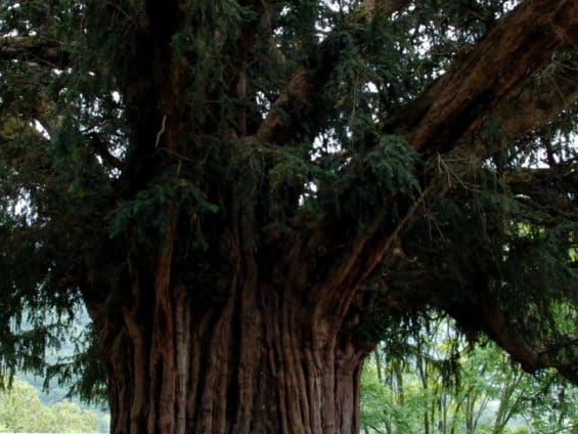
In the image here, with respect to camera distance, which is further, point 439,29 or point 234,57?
point 439,29

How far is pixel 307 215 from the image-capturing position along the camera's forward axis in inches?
271

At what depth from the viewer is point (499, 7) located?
22.8 feet

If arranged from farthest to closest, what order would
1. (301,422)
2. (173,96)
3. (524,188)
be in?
(524,188) > (301,422) > (173,96)

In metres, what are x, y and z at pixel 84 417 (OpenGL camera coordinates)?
(-8.61, -8.41, -33.31)

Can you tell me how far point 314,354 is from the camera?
23.4 ft

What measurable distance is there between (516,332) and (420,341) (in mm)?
1391

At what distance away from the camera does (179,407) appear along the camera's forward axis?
6.73 m

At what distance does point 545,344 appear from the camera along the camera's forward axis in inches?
332

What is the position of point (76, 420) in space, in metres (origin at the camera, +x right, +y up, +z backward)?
(-8.47, -8.08, -31.51)

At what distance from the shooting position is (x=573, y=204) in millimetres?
8264

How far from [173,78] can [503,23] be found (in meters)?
2.44

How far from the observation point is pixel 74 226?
657 centimetres

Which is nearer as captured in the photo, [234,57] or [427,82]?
[234,57]

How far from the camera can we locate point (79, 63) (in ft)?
17.6

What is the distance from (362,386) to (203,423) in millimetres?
9995

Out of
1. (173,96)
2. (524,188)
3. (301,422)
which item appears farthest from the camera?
(524,188)

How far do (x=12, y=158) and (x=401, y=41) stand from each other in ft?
11.7

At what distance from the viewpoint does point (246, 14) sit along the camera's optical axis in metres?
5.62

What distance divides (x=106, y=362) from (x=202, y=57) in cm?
368

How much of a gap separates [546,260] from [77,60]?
13.9 ft

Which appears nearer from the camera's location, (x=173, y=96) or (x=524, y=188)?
(x=173, y=96)

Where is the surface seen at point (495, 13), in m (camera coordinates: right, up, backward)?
(1.79, 1.77, -6.96)
